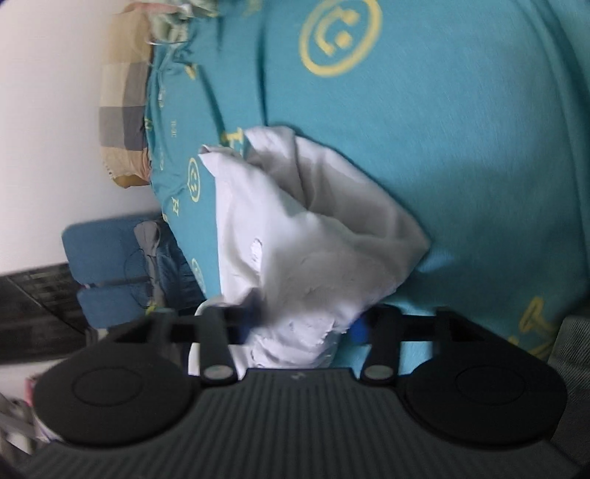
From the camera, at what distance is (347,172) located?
0.510ft

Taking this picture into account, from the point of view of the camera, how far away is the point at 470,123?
10.8 cm

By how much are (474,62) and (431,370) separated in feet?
0.45

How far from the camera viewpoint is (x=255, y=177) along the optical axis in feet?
0.52

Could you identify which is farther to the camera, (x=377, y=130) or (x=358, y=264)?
(x=377, y=130)

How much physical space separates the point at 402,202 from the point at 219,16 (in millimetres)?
453

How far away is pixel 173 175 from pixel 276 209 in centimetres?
57.0

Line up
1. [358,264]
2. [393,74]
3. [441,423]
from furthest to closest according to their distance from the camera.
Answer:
[393,74]
[358,264]
[441,423]

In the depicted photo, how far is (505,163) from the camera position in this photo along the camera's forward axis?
0.322 feet

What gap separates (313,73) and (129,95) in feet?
3.07

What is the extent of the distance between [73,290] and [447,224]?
1880 mm

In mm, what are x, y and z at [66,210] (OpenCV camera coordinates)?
(-1184, -97, 1010)

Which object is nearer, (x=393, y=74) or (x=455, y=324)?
(x=455, y=324)

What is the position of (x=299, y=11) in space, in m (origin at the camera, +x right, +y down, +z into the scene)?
(-0.001, -0.197, 0.192)

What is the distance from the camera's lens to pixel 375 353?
0.07 metres

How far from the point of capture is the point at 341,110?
0.17m

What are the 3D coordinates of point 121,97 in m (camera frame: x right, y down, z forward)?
(-0.664, -0.491, 0.776)

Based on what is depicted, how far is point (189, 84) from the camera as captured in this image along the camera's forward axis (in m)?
0.44

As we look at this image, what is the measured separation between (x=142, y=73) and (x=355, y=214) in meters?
1.01

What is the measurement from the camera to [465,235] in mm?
120

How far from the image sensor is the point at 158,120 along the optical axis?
70.6 centimetres

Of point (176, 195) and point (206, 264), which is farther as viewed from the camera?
point (176, 195)

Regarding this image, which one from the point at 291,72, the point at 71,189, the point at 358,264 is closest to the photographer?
the point at 358,264
